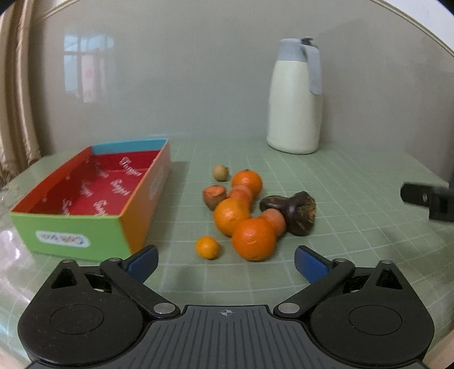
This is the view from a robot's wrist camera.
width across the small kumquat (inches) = 1
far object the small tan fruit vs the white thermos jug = white thermos jug
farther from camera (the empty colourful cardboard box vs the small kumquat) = empty colourful cardboard box
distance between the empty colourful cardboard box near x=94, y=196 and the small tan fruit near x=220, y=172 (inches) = 8
